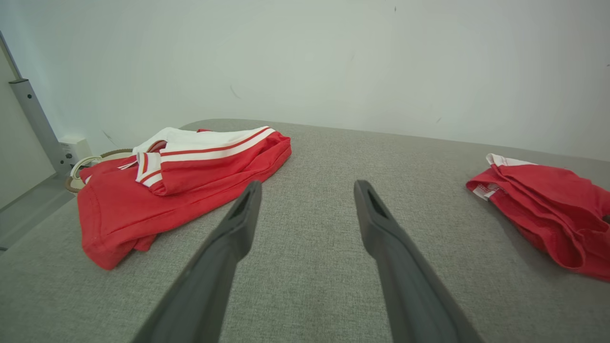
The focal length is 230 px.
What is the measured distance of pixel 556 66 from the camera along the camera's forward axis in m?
0.510

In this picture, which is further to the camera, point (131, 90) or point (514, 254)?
point (131, 90)

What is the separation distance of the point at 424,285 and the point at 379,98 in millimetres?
593

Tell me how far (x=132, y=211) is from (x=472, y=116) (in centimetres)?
72.3

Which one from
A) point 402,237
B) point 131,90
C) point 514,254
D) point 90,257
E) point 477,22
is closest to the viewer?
point 402,237

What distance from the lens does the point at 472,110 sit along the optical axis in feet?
1.904

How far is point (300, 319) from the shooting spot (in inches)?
6.37

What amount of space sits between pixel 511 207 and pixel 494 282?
0.297 ft

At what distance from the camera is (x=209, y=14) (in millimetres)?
535

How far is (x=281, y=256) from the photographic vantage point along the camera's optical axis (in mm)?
199

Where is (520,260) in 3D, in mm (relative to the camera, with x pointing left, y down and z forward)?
(-200, 87, 203)

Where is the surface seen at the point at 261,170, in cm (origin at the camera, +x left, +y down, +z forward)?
(4.9, 0.5, 27.9)

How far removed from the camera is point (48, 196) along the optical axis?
0.650m

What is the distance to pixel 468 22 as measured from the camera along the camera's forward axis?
49.1 cm

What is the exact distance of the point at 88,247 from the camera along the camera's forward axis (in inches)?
6.74

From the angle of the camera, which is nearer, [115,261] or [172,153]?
[115,261]

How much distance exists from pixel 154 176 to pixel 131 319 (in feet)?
0.394

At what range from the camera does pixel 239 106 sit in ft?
2.079

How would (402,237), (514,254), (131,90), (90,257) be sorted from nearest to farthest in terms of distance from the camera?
(402,237) → (90,257) → (514,254) → (131,90)

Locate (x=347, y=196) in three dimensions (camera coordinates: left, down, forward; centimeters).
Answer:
(-5.0, 3.5, 26.2)

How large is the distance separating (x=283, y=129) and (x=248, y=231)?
371 millimetres

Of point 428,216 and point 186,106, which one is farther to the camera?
point 186,106

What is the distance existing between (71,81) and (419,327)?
3.160ft
